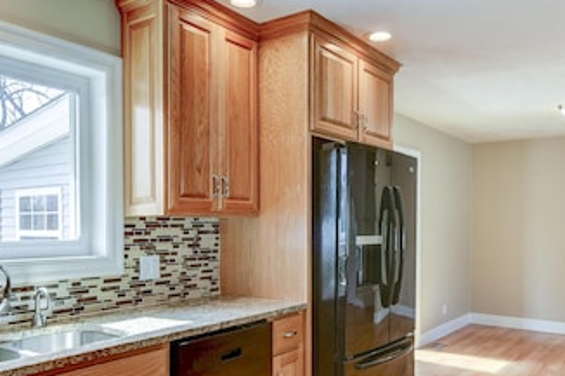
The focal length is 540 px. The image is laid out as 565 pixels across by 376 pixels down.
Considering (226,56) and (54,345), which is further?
(226,56)

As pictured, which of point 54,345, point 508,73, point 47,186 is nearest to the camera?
point 54,345

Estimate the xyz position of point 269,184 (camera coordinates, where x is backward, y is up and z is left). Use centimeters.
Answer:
(-285, 1, 7)

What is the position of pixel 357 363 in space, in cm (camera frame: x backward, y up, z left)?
(-273, -91, -39)

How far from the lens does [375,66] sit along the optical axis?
336cm

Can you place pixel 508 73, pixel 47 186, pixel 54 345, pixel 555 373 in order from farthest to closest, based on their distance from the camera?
pixel 555 373, pixel 508 73, pixel 47 186, pixel 54 345

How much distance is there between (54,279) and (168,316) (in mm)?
510

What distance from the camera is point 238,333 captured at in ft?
7.35

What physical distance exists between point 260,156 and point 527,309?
4928mm

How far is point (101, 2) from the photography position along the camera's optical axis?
2.56 metres

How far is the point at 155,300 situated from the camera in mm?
2682

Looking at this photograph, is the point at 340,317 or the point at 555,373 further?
the point at 555,373

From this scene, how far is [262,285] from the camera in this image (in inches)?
113

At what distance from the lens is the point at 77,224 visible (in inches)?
97.8

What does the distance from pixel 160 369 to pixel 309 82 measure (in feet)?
5.16

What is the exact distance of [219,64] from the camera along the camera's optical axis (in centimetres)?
271

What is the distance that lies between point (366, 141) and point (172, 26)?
4.36 feet

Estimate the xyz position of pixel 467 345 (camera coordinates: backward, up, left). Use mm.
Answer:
(-5570, -1679, -1951)

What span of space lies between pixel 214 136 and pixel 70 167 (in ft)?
2.24

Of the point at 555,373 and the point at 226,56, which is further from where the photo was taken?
the point at 555,373

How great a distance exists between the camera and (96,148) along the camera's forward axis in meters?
2.55

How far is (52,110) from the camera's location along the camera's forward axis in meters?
2.50

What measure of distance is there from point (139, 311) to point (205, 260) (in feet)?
1.78
